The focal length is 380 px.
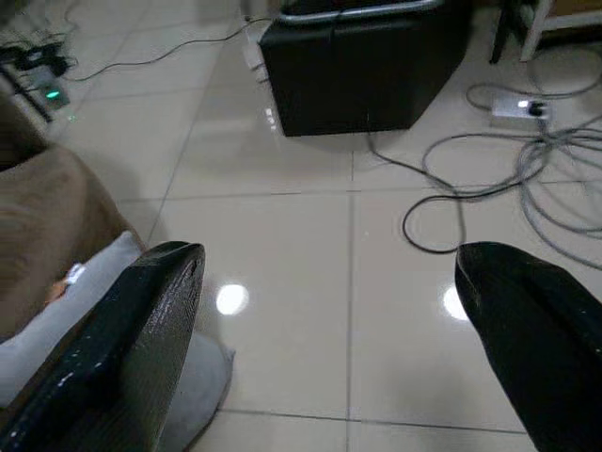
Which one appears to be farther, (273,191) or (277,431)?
(273,191)

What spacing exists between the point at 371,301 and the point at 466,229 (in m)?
0.280

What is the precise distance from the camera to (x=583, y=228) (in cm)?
82.4

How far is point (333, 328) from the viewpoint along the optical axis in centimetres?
82.3

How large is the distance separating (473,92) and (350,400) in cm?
90.9

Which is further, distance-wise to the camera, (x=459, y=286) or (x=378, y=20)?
(x=378, y=20)

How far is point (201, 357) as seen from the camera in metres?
0.718

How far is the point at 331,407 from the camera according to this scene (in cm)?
73.9

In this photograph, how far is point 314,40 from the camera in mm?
886

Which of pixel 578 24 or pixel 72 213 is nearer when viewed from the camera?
pixel 72 213

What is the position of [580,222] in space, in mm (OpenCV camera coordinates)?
(612, -1, 832)

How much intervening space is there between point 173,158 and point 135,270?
1.201 metres

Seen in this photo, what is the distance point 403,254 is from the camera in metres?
0.879

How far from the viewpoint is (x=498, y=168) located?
949 millimetres

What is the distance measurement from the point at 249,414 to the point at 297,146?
2.348ft

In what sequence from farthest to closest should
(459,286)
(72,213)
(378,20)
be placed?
(378,20)
(72,213)
(459,286)

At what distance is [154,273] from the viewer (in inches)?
2.93

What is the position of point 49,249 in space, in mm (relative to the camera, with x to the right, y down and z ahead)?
(-412, 42, 622)

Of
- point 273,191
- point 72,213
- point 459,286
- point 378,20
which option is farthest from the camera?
point 273,191

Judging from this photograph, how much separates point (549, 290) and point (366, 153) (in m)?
1.021

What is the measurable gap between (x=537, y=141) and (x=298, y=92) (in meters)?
0.625

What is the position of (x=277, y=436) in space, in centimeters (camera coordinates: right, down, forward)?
(-4.6, 40.8, 72.9)

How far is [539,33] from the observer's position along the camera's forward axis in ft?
3.396
